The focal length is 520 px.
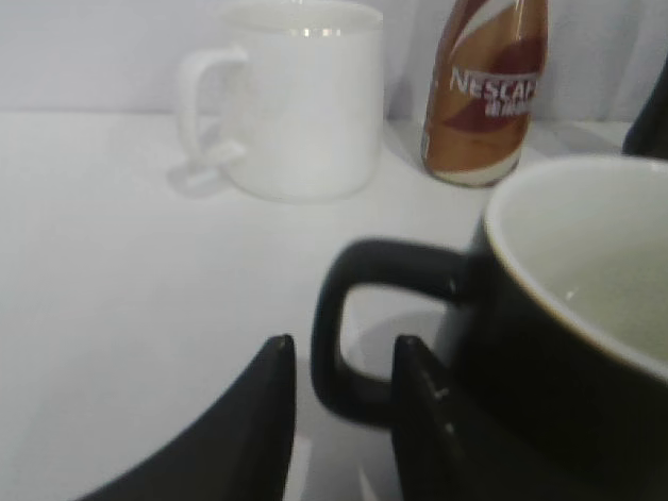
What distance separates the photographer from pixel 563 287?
144 millimetres

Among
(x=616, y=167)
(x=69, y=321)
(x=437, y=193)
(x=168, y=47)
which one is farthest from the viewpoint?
(x=168, y=47)

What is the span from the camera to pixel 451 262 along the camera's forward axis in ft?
0.363

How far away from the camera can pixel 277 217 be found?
0.258 meters

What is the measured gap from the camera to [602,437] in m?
0.085

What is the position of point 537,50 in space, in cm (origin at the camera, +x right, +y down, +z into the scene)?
(10.2, -10.0, 26.2)

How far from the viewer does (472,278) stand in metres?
0.104

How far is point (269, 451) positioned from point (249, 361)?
0.097 meters

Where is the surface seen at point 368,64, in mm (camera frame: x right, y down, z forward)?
(17, -90, 252)

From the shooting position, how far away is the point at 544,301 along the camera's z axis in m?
0.086

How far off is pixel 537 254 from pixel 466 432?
7.1 cm

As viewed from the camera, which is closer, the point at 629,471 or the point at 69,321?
the point at 629,471

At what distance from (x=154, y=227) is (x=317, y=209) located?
79 millimetres

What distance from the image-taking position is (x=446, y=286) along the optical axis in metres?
0.109

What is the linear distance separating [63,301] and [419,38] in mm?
275

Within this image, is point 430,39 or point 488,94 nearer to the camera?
point 488,94

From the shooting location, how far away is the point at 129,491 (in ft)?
0.210

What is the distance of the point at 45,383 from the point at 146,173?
14.7 cm

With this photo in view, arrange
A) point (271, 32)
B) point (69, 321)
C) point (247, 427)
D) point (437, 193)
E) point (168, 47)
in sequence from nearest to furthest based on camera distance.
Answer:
point (247, 427), point (69, 321), point (271, 32), point (437, 193), point (168, 47)

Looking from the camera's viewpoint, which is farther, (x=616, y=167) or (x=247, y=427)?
(x=616, y=167)

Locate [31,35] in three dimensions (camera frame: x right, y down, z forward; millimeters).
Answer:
(-192, -136, 329)

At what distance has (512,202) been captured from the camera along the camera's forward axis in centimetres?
12.2

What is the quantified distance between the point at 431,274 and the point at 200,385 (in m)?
0.096
